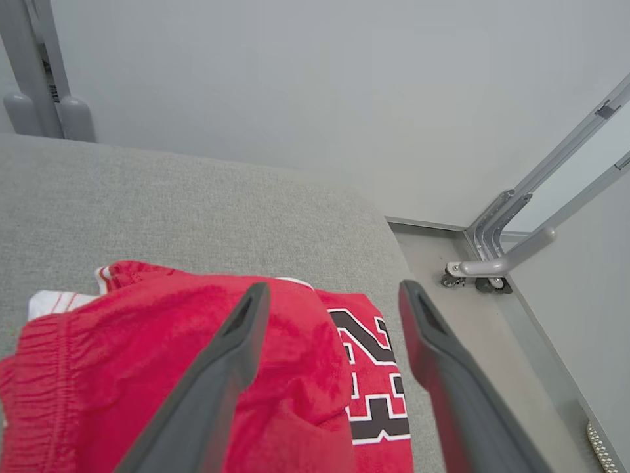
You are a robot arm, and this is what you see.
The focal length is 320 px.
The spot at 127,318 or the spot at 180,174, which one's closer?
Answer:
spot at 127,318
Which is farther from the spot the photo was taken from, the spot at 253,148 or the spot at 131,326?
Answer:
spot at 253,148
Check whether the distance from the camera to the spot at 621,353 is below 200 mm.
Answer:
no
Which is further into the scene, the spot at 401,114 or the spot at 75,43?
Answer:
spot at 401,114
